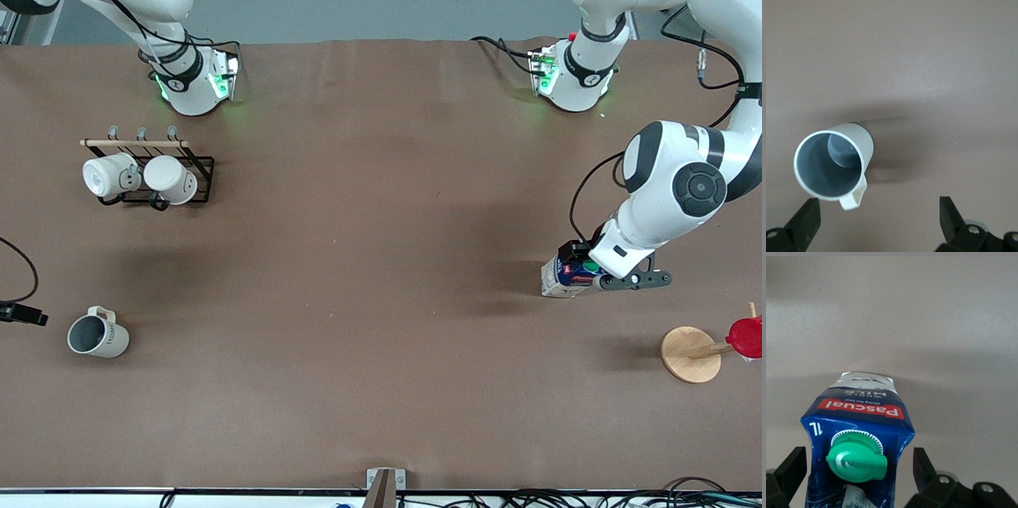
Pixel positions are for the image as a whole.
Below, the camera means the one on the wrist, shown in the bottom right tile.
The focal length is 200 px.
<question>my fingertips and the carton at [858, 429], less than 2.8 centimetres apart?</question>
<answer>no</answer>
